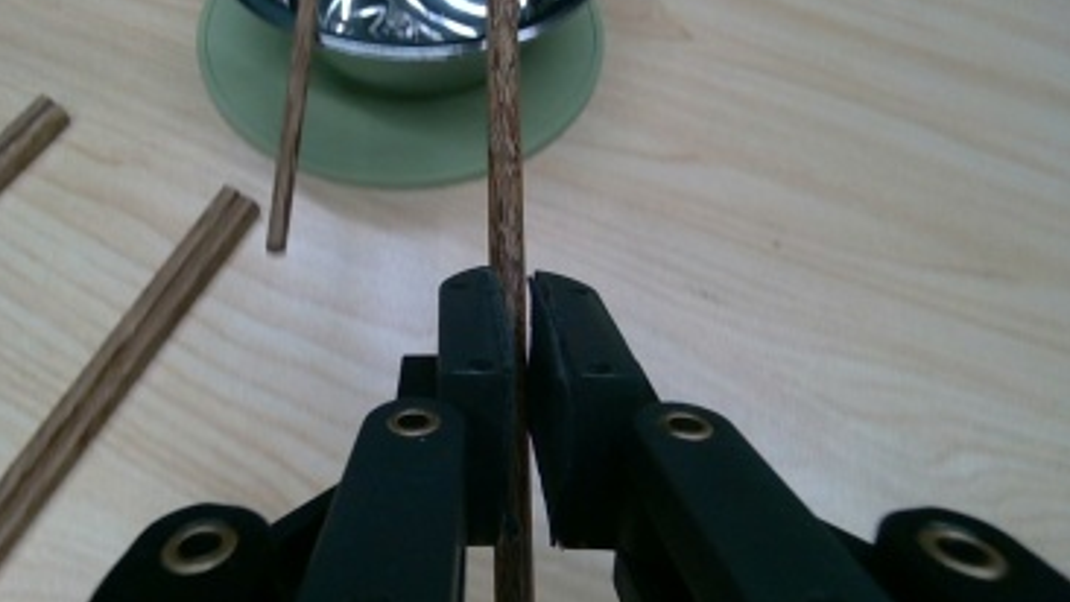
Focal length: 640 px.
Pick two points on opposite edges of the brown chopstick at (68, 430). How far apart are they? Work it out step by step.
Physical size ~ 1.4 cm
Opposite edges: (47, 415), (87, 445)
Size in the image = sqrt((87 - 47)**2 + (445 - 415)**2) = 50 px
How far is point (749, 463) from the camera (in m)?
0.065
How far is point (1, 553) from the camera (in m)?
0.164
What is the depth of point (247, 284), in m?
0.203
